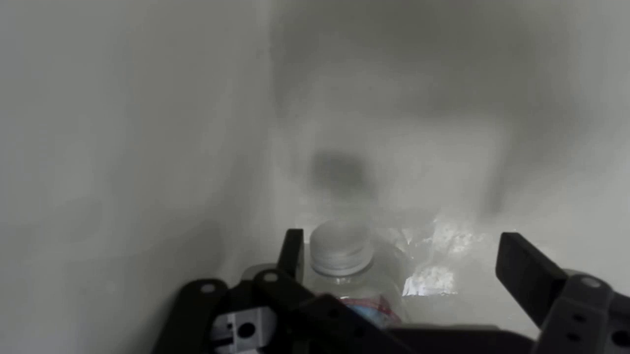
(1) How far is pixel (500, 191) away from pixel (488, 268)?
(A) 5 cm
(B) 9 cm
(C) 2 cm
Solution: (A) 5 cm
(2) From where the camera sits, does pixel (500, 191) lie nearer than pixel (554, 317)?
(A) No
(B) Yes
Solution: (A) No
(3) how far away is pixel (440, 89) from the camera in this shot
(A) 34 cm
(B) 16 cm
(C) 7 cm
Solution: (B) 16 cm
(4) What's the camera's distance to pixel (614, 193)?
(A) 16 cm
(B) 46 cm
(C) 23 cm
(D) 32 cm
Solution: (A) 16 cm
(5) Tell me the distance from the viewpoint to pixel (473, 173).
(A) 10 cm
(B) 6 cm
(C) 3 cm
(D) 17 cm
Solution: (D) 17 cm
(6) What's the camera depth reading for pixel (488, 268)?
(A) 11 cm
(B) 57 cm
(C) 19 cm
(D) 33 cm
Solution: (C) 19 cm
